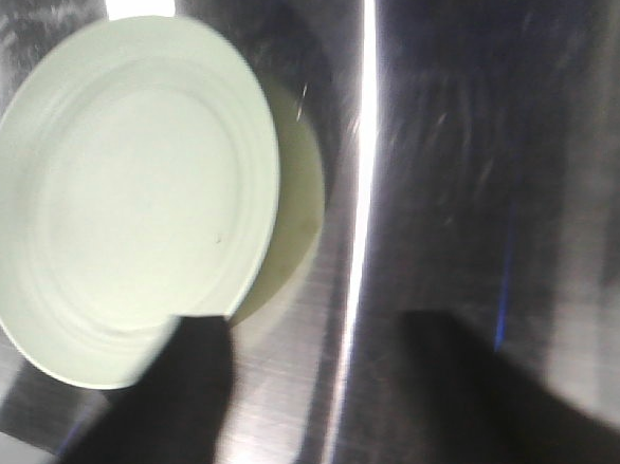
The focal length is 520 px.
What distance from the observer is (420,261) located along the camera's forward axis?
242 millimetres

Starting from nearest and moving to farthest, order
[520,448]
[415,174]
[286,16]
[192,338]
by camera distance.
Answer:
1. [520,448]
2. [192,338]
3. [415,174]
4. [286,16]

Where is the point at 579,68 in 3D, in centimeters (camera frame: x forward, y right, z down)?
(22.4, 11.5, -7.1)

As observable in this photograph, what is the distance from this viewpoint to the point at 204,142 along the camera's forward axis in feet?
0.97

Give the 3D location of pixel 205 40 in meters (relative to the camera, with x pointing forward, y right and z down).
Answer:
(0.289, -0.058, -0.108)

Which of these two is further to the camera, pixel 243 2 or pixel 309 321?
pixel 243 2

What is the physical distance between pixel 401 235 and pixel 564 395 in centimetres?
9.2

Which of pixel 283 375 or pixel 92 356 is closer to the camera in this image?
pixel 283 375

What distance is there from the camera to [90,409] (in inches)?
12.26

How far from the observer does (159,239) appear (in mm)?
302

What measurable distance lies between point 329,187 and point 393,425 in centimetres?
11.6

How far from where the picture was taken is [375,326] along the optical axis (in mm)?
248

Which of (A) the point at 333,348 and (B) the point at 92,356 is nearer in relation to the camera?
(A) the point at 333,348

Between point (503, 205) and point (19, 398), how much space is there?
0.32 metres

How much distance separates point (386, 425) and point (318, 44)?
19.5 centimetres

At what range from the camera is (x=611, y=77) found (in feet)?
0.72

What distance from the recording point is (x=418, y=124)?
9.86 inches

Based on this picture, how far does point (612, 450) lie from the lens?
67 millimetres

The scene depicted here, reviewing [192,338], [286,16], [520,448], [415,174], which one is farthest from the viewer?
[286,16]

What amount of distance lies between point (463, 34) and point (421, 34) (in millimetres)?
21

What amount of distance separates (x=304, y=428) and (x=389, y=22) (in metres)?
0.21

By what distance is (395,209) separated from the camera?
0.25 metres

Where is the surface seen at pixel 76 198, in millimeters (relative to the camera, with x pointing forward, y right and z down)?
(333, -149, -22)
